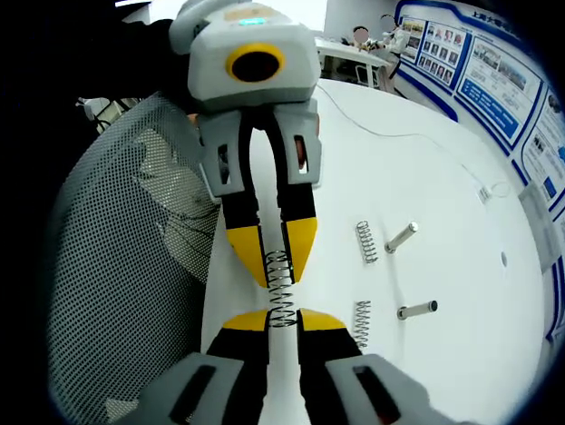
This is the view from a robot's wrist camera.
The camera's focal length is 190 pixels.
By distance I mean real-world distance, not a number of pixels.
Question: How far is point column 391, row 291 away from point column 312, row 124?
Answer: Close to 20.0 centimetres.

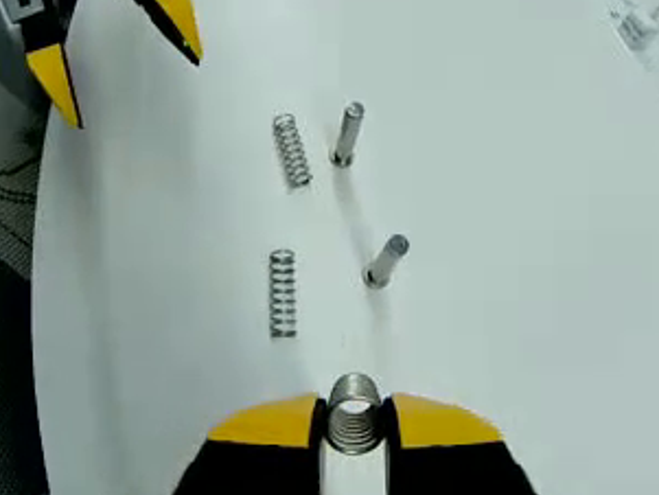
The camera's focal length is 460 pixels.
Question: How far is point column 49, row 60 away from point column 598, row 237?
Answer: Close to 38.9 centimetres.

